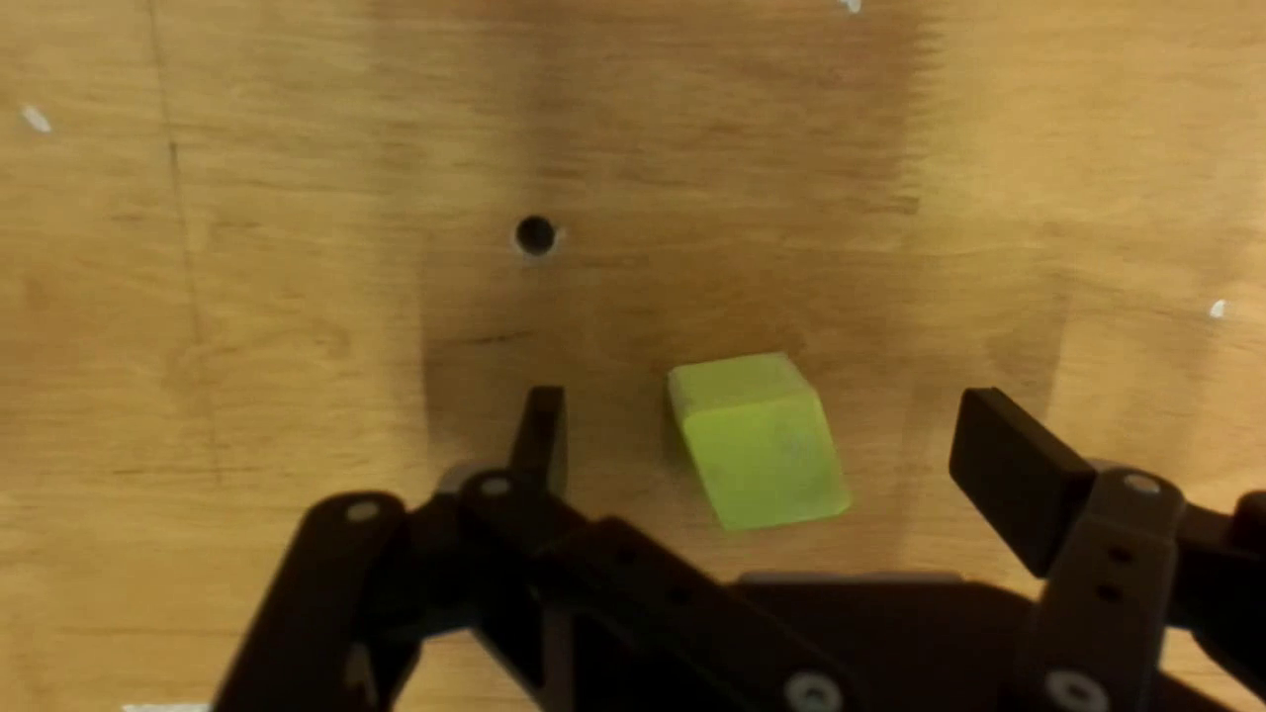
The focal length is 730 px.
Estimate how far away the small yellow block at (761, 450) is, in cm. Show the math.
Actual span ≈ 3.9 cm
Edges: (732, 358), (784, 523)
Span in the image = √((784 - 732)² + (523 - 358)²) = 173 px
Depth = focal length · actual span / span in the image = 730 · 3.9 / 173 = 16.5 cm
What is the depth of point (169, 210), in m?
0.163
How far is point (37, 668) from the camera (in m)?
0.194
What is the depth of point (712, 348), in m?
0.176
